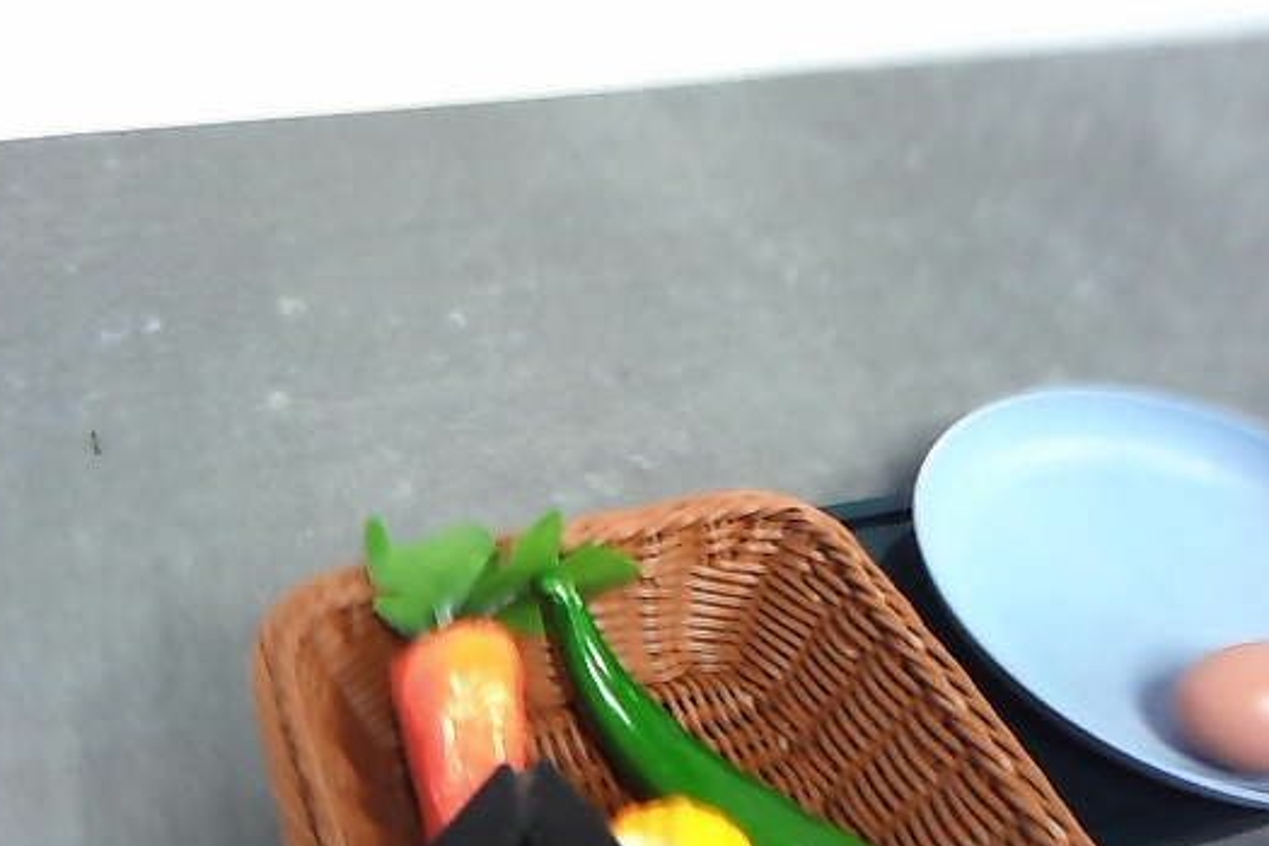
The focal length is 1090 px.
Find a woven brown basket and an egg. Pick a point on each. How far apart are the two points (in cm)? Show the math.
Woven brown basket: at (762, 624), depth ≈ 38.1 cm
Egg: at (1229, 690), depth ≈ 37.3 cm
Gap in the image plane ≈ 15.7 cm
Depth gap = 38.1 - 37.3 = 0.8 cm
Total distance = √(gap in the image plane² + depth gap²) = √(15.7² + 0.8²) = 15.7 cm
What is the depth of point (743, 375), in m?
0.54
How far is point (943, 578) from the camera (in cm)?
41.9
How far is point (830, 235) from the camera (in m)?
0.64
